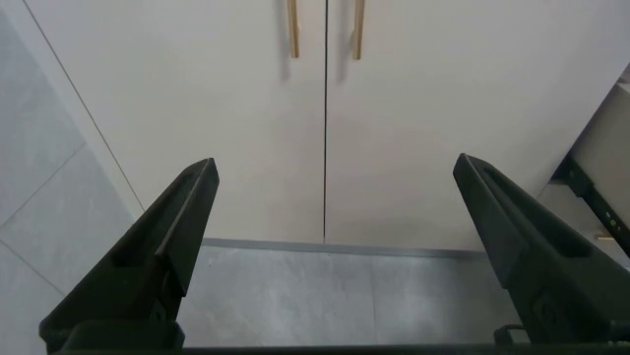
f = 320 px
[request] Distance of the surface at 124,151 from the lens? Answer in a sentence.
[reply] Seen from the camera, the surface at 124,151 lies at a depth of 21.3 inches.
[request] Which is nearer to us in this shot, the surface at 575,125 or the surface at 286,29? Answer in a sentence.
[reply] Weighing the surface at 575,125 against the surface at 286,29 for camera distance, the nearer is the surface at 286,29.
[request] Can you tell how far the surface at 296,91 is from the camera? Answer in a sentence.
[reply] In this image, the depth of the surface at 296,91 is roughly 17.5 inches.
